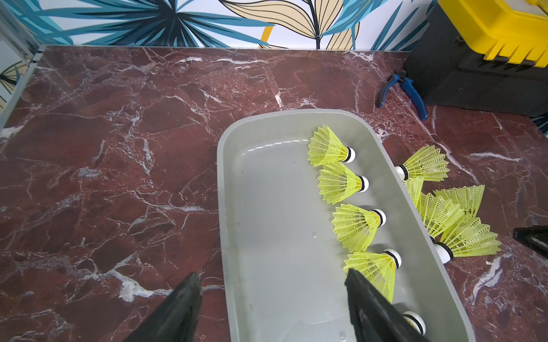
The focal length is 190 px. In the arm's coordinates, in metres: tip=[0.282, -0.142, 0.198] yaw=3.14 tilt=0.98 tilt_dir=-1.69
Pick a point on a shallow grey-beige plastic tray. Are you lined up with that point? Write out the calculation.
Shallow grey-beige plastic tray: at (284, 254)
Where the gripper would land, going straight down: (251, 281)
Error right in the picture ≈ 0.046 m
Error up in the picture ≈ 0.031 m
Picture right, in the arm's axes = (cos(yaw), sin(yaw)) = (cos(3.14), sin(3.14)) = (-1.000, 0.002)
Picture up, in the arm's axes = (-sin(yaw), cos(yaw)) = (-0.002, -1.000)
Move = error right × picture right + error up × picture up = 0.046 × (-1.000, 0.002) + 0.031 × (-0.002, -1.000) = (-0.046, -0.031) m
Goal = tip + move = (0.282, -0.142) + (-0.046, -0.031) = (0.236, -0.173) m
Distance to move = √((-0.046)² + (-0.031)²) = 0.055 m
Lined up (within 0.02 m)? 0.055 ≥ 0.02, so no
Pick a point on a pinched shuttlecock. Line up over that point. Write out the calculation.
Pinched shuttlecock: at (328, 151)
Where the gripper would land, going straight down: (251, 281)
Error right in the picture ≈ 0.110 m
Error up in the picture ≈ 0.168 m
Picture right, in the arm's axes = (cos(yaw), sin(yaw)) = (cos(3.14), sin(3.14)) = (-1.000, 0.002)
Picture up, in the arm's axes = (-sin(yaw), cos(yaw)) = (-0.002, -1.000)
Move = error right × picture right + error up × picture up = 0.110 × (-1.000, 0.002) + 0.168 × (-0.002, -1.000) = (-0.110, -0.168) m
Goal = tip + move = (0.282, -0.142) + (-0.110, -0.168) = (0.172, -0.310) m
Distance to move = √((-0.110)² + (-0.168)²) = 0.201 m
Already lined up (within 0.02 m)? 0.201 ≥ 0.02, so no
